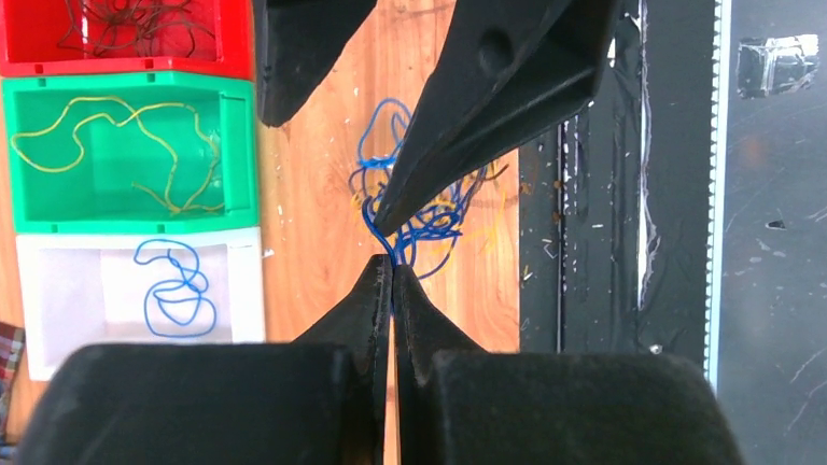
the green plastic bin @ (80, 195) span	0.183m.
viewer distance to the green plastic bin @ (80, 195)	0.412m.
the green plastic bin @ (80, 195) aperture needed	0.119m.
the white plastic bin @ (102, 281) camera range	0.443m.
